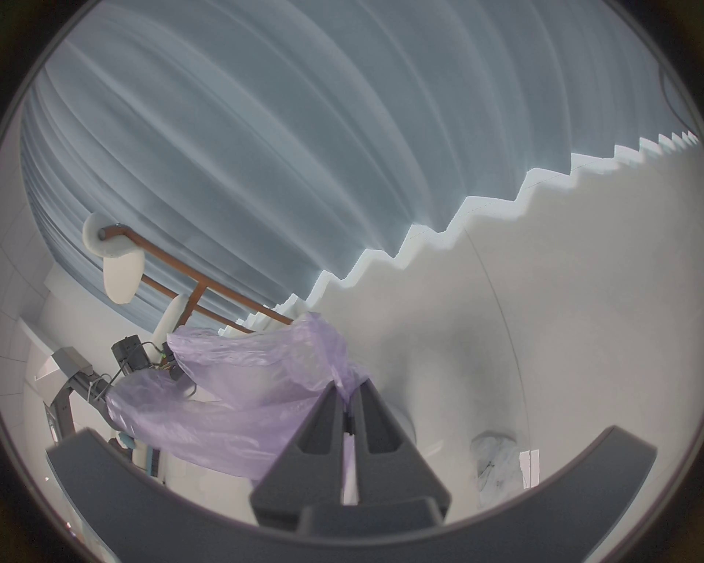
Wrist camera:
The depth of the surface at <329, 287> is 71.9 centimeters.
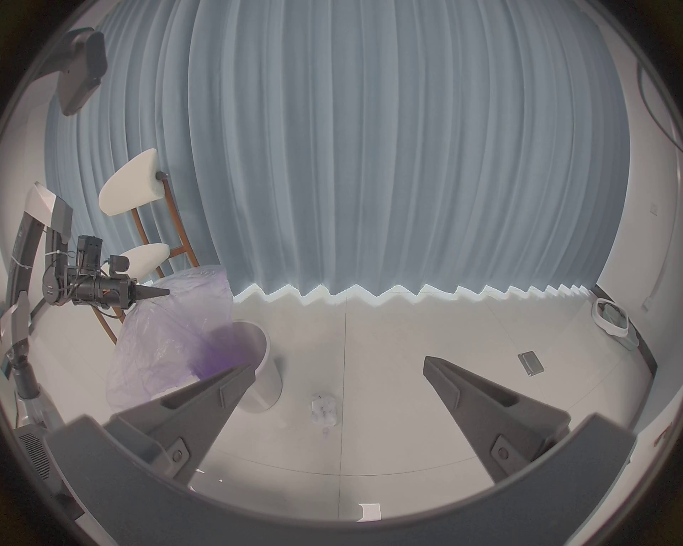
The depth of the surface at <329, 247> is 80.7 centimeters.
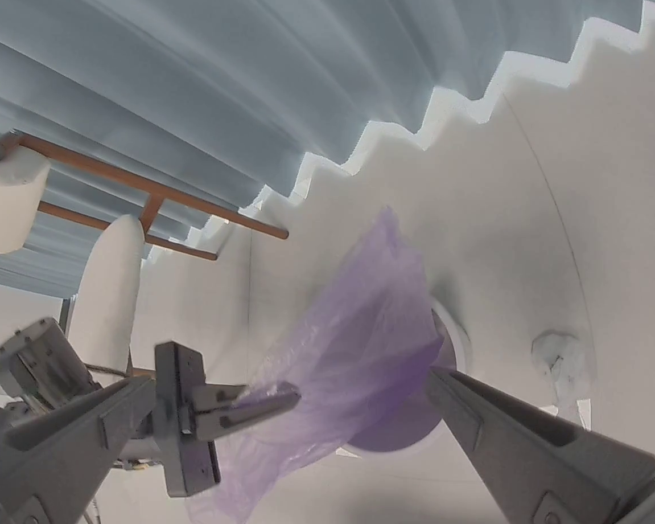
The depth of the surface at <409, 167> is 64.0 centimeters.
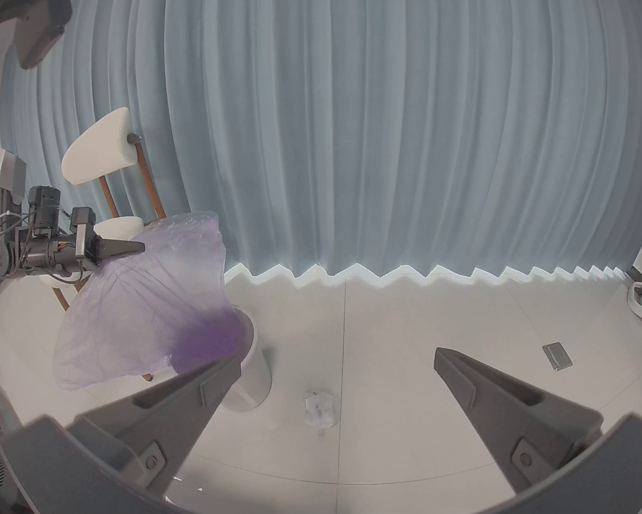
The depth of the surface at <430, 274> is 84.7 centimeters.
